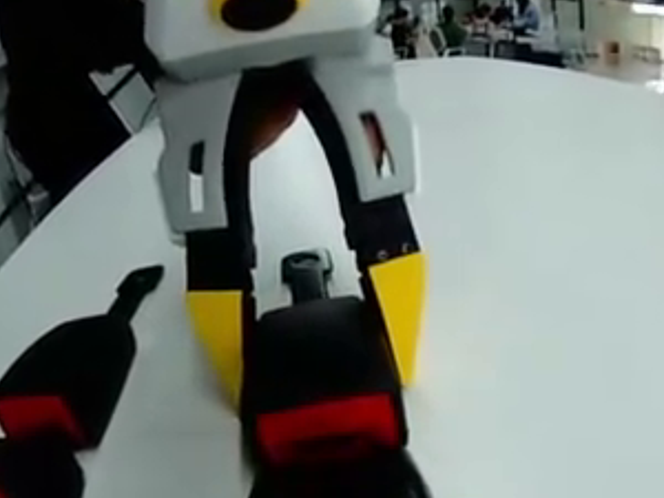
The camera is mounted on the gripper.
Question: Please report the distance between the lens and pixel (295, 189). [metres]
Answer: 0.402m

Question: Is pixel (260, 173) more in the foreground than pixel (552, 443)?
Answer: No

Question: Quick sanity check: pixel (472, 476) more than 0.06m out from the camera?
Answer: Yes

Question: Pixel (485, 129) or pixel (434, 441), farther from camera?
Answer: Pixel (485, 129)

Question: Is the gap between the camera and pixel (395, 472) smaller than 0.05m?
Answer: No

Question: how far is pixel (552, 443) from pixel (472, 476) in real life
[metres]
Answer: 0.032m

